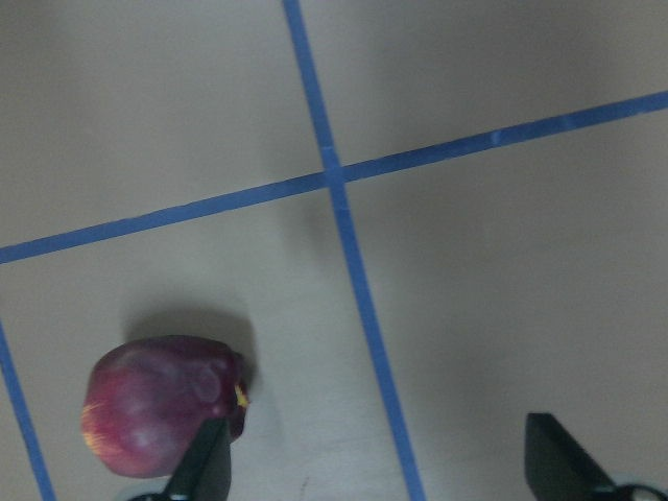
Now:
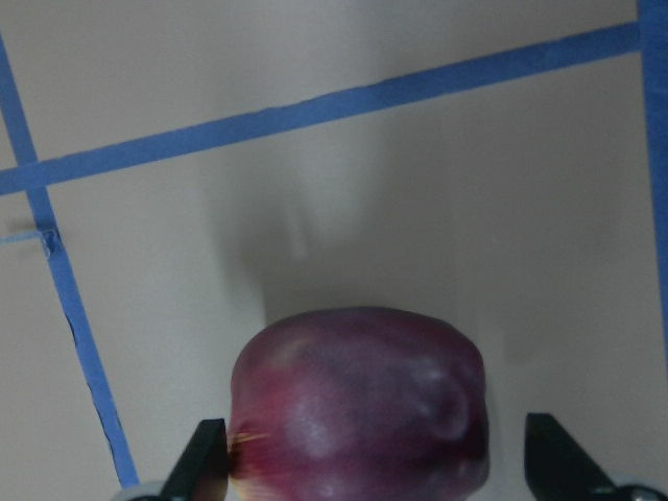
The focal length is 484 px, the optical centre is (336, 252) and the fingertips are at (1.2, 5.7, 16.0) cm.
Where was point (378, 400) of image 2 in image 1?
[166, 383]
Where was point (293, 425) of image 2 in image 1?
[118, 398]
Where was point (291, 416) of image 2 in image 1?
[117, 393]
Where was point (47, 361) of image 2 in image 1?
out of view
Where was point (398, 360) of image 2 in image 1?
[180, 362]
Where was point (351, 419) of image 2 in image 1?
[151, 393]
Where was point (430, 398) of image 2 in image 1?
[197, 380]
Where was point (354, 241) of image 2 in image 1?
[178, 297]
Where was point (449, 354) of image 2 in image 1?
[209, 356]
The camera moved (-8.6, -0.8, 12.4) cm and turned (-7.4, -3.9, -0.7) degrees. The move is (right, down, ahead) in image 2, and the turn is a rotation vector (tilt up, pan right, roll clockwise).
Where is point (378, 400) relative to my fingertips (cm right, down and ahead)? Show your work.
In image 1: (166, 383)
Lens distortion: small
Corrected for the turn = (166, 383) rotated by (7.4, 3.9, 0.7) degrees = (205, 314)
Disparity in x = 205 - 378 = -173 px
Pixels from centre = 205 - 336 = -131 px
Depth = (focal length · move right - pixels from centre · move ahead) / disparity = (484 · (-8.6) - (-131) · 12.4) / (-173) = (-4162.4 - (-1624.4)) / (-173) = -2538 / (-173) = 14.7 cm
Right of the camera = (x - centre x) · depth / focal length = (378 - 336) · 14.7 / 484 = 1.3 cm
Down from the camera = (y - centre y) · depth / focal length = (400 - 252) · 14.7 / 484 = 4.5 cm
From the fingertips = (right, down, depth) - fingertips = (1.3, 4.5, 14.7) - (1.2, 5.7, 16.0) = (0.1, -1.2, -1.3) cm
If I closed now, would that point be between the fingertips? maybe
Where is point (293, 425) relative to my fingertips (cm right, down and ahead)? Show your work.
In image 1: (118, 398)
Lens distortion: small
Corrected for the turn = (118, 398) rotated by (7.4, 3.9, 0.7) degrees = (161, 327)
Disparity in x = 161 - 293 = -132 px
Pixels from centre = 161 - 336 = -175 px
Depth = (focal length · move right - pixels from centre · move ahead) / disparity = (484 · (-8.6) - (-175) · 12.4) / (-132) = (-4162.4 - (-2170)) / (-132) = -1992.4 / (-132) = 15.1 cm
Right of the camera = (x - centre x) · depth / focal length = (293 - 336) · 15.1 / 484 = -1.3 cm
Down from the camera = (y - centre y) · depth / focal length = (425 - 252) · 15.1 / 484 = 5.4 cm
From the fingertips = (right, down, depth) - fingertips = (-1.3, 5.4, 15.1) - (1.2, 5.7, 16.0) = (-2.5, -0.3, -0.9) cm
If I closed now, would that point be between the fingertips? maybe
